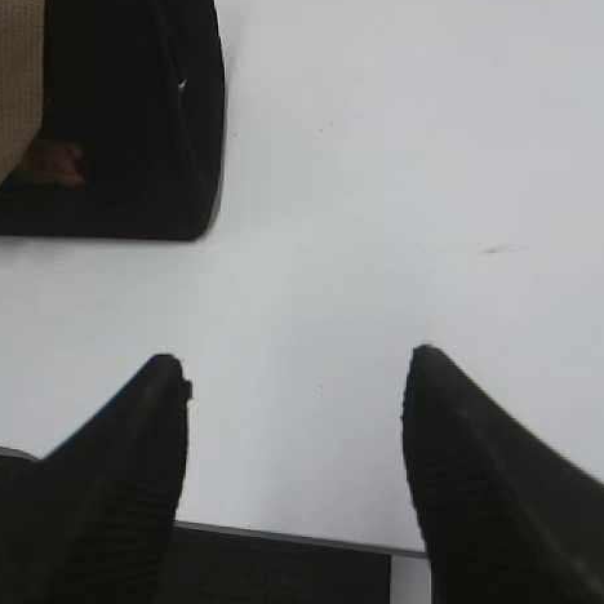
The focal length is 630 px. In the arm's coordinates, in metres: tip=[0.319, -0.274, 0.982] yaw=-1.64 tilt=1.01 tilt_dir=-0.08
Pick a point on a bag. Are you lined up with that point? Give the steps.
Bag: pixel (110, 101)
Where the gripper would land if lowered straight down: (283, 572)
Error right in the image ≈ -0.085 m
Error up in the image ≈ 0.194 m
Image right, in the arm's axes = (cos(yaw), sin(yaw)) = (cos(-1.64), sin(-1.64)) = (-0.069, -0.998)
Image up, in the arm's axes = (-sin(yaw), cos(yaw)) = (0.998, -0.069)
Move = error right × image right + error up × image up = -0.085 × (-0.069, -0.998) + 0.194 × (0.998, -0.069) = (0.199, 0.071) m
New position = tip + move = (0.319, -0.274) + (0.199, 0.071) = (0.518, -0.203) m
Length of the move = √(0.199² + 0.071²) = 0.211 m
Lined up (within 0.02 m)? 0.211 ≥ 0.02, so no
